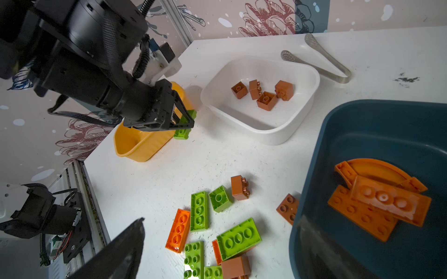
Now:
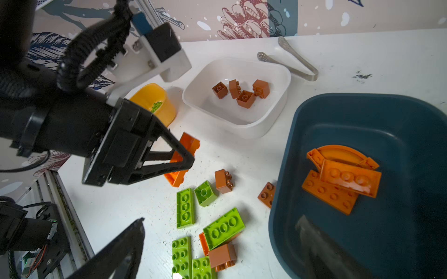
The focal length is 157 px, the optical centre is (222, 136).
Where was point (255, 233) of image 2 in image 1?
[272, 247]
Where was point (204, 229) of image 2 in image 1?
[218, 236]
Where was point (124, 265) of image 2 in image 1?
on the gripper
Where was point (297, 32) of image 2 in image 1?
[327, 28]
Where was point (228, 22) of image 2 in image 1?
[251, 18]
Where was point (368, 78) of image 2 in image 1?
[415, 81]
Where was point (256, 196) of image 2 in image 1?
[274, 208]
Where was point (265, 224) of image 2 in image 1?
[284, 240]
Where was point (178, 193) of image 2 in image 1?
[193, 195]
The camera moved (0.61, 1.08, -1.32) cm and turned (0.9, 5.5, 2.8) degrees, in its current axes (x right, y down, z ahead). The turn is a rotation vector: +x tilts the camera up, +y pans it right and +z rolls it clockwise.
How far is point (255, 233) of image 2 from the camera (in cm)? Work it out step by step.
Same point in image 1: (272, 247)
Lens distortion: small, but non-square pixels can throw off triangulation
Depth by eye ≈ 24.7 cm
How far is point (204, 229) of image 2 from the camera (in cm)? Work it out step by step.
Same point in image 1: (218, 236)
Lens distortion: small, but non-square pixels can throw off triangulation
Depth by eye ≈ 25.3 cm
